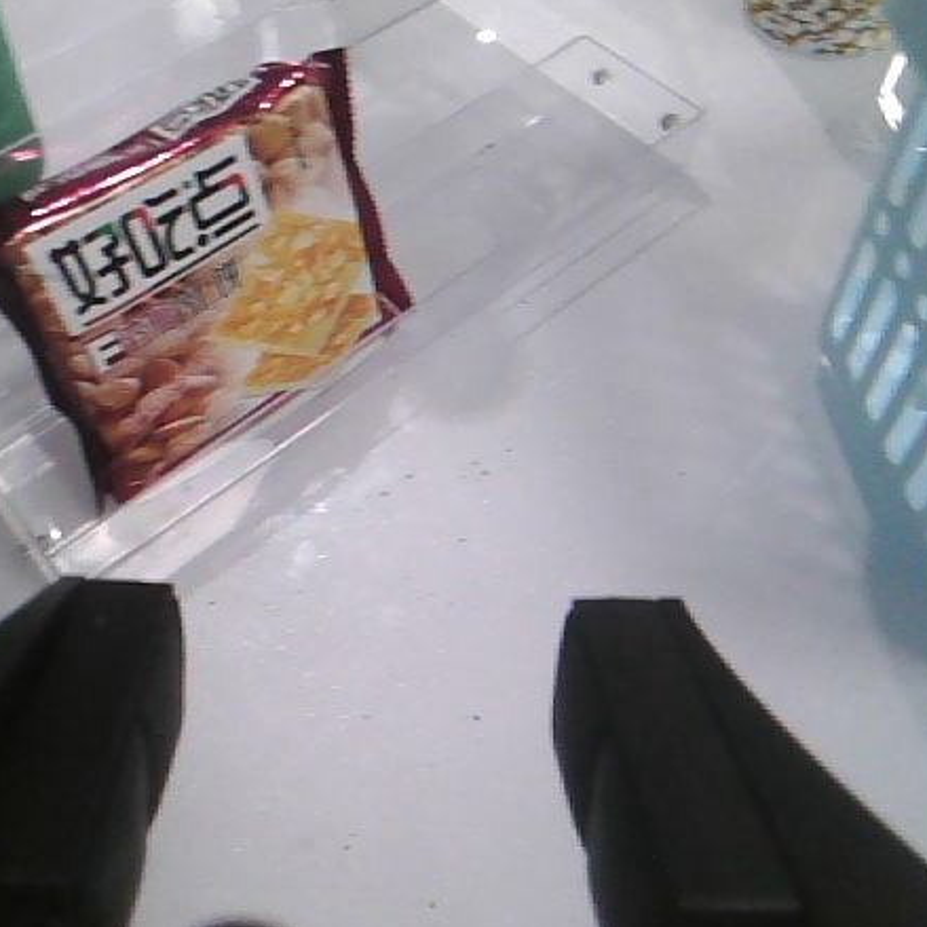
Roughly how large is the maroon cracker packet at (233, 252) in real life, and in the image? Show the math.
Actual size ≈ 13.6 cm
Edge pixels: (39, 367), (361, 177)
Size in pixels = √((361 − 39)² + (367 − 177)²) = 374 px
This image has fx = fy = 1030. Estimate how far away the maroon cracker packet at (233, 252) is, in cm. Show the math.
Depth = focal length × actual size ÷ size in pixels = 1030 × 13.6 ÷ 374 = 37.5 cm
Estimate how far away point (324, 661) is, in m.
0.367
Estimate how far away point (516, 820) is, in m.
0.337
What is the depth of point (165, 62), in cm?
54.9
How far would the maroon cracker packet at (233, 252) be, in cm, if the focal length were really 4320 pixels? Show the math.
Depth = focal length × actual size ÷ size in pixels = 4320 × 13.6 ÷ 374 = 157.1 cm
